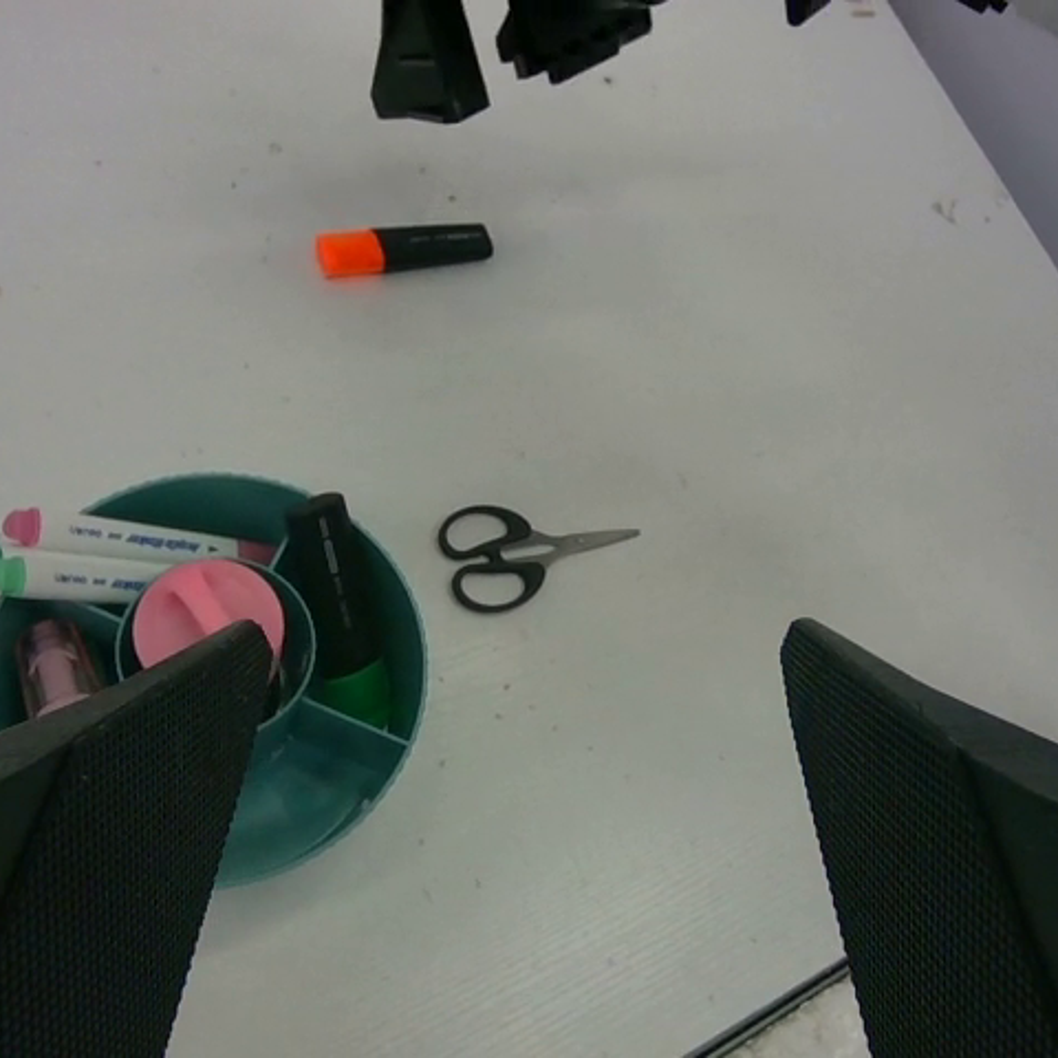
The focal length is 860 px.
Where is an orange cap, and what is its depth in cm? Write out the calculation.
Location: (344, 252)
Endpoints: (318, 256), (382, 251)
Apparent size = sqrt((382 - 318)**2 + (256 - 251)**2) = 64 px
Actual size ~ 3.5 cm
Depth = focal length * actual size / apparent size = 860 * 3.5 / 64 = 47.0 cm
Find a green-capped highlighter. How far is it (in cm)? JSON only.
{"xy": [325, 549], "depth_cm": 32.1}
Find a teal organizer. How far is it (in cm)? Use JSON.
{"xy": [320, 765], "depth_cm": 36.9}
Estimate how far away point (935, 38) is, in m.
0.839
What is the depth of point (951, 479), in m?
0.597
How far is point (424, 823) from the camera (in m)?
0.393
